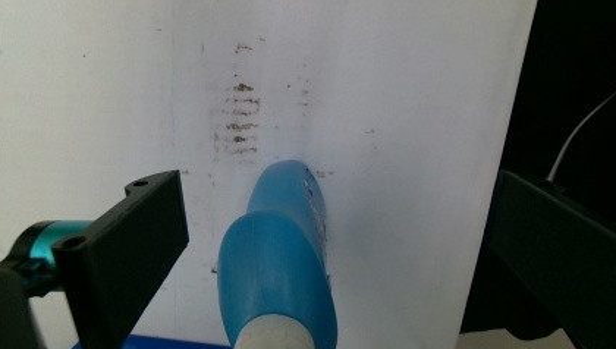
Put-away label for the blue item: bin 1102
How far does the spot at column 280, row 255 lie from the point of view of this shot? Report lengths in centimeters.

It's roughly 14.2 centimeters from the lens.

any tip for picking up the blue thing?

Hold it by its smooth, rounded body.

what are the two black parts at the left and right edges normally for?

Grasping and holding objects.

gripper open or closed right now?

The gripper is open, with its jaws wide apart.

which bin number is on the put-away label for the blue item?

The label says bin 1102.

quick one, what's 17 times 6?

17 times 6 is 102.

